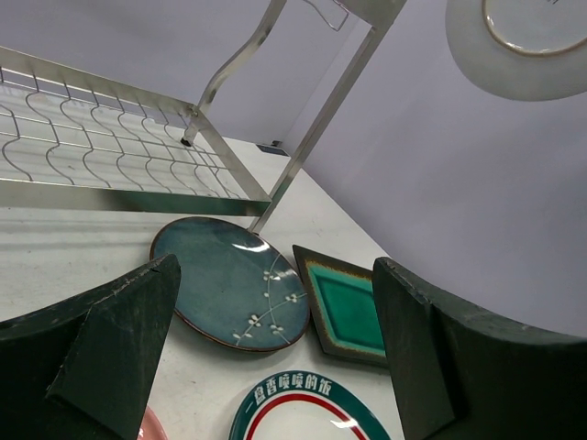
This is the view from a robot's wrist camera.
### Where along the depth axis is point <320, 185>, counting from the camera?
98.1 cm from the camera.

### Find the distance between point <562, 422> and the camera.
Its depth is about 5.0 cm.

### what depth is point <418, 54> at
Approximately 81.2 cm.

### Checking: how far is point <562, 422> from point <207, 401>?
My estimate is 32.7 cm.

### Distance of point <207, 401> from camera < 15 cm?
No

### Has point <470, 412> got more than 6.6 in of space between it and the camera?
No

